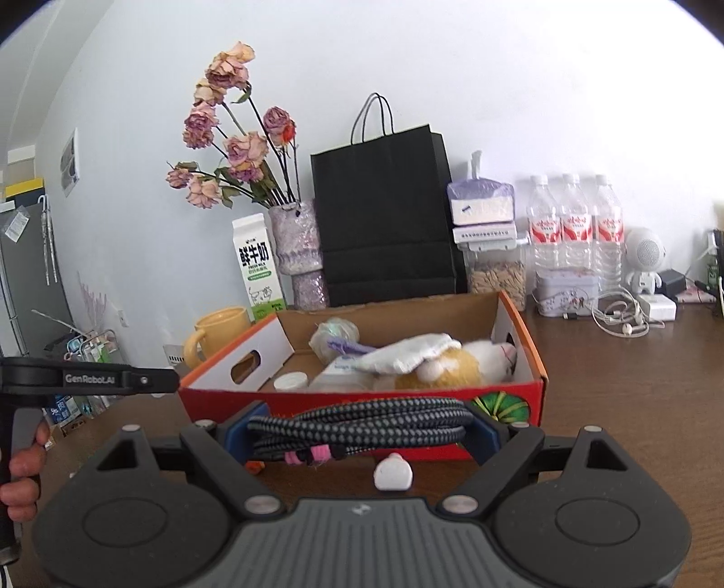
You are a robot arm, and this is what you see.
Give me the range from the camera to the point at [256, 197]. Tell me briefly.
I'd say 0.644 m.

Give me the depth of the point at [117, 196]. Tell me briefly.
About 1.100 m.

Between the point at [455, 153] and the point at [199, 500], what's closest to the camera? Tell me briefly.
Looks like the point at [199, 500].

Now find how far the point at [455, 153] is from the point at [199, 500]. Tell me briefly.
Estimated: 0.661 m.

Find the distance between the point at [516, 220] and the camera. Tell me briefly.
Roughly 0.550 m from the viewpoint.

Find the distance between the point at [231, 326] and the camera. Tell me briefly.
Roughly 0.500 m.

